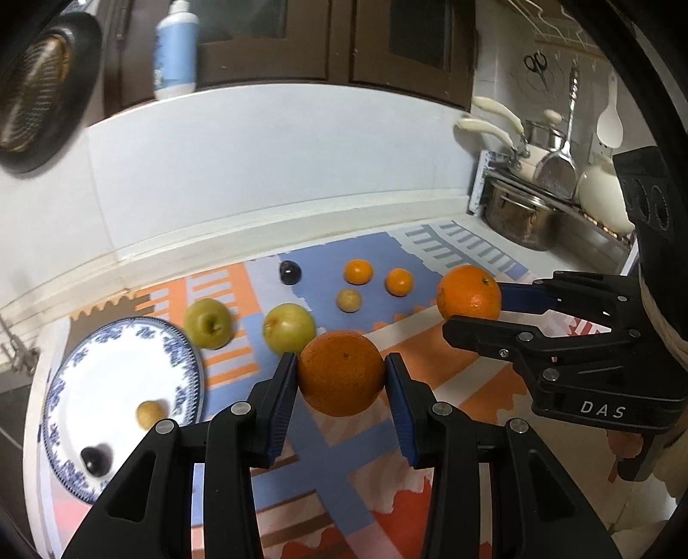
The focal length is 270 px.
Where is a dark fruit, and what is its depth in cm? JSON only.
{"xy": [290, 270], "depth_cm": 31.2}
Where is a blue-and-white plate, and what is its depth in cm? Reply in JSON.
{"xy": [137, 360], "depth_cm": 20.8}
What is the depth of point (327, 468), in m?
0.158
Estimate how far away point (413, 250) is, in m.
0.406
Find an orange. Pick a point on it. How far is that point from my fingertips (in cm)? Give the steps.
Where the fingertips would meet: pixel (340, 360), depth ~ 13.1 cm
Orange: pixel (340, 365), depth ~ 10.7 cm
Ahead = object depth - fingertip depth = 10.7 - 13.1 = -2.4 cm
Right of the fingertips ~ 0.0 cm
Down from the fingertips ~ -0.4 cm
Straight-line distance = sqrt(ahead**2 + right**2 + down**2) = sqrt((-2.4)**2 + 0.0**2 + (-0.4)**2) = 2.4 cm
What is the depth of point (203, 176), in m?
0.292
